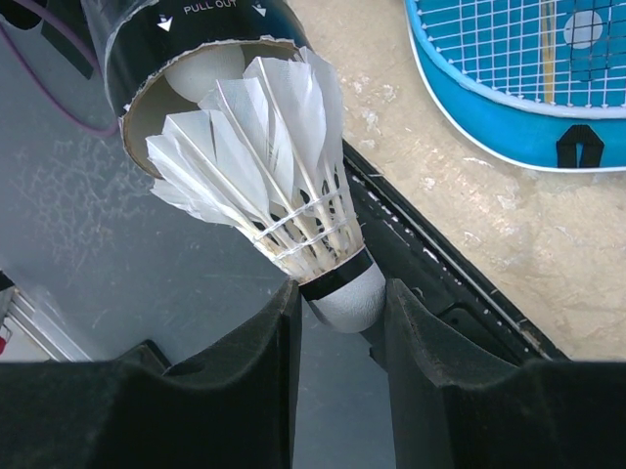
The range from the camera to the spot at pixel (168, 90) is 4.8 inches.
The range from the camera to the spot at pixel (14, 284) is 25.6 inches.
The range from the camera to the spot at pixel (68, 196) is 20.4 inches.
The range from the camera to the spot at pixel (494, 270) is 13.1 inches.
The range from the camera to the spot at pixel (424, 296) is 14.4 inches.
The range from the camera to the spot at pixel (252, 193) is 4.8 inches.
